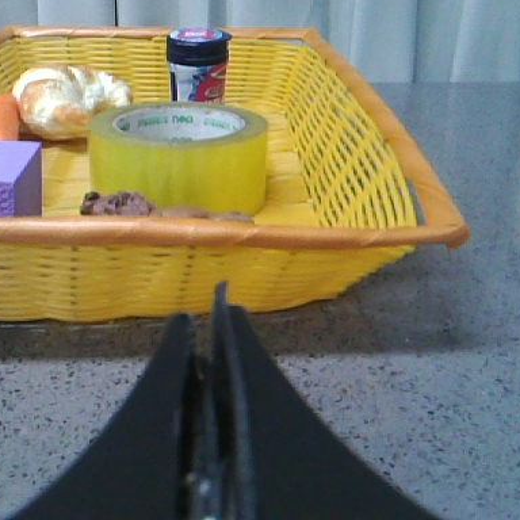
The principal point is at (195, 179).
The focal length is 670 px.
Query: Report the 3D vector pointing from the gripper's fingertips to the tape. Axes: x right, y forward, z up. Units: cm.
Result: -1.1, 24.5, 4.6
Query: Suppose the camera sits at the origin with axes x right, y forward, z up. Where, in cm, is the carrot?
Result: -13.4, 45.9, 4.5
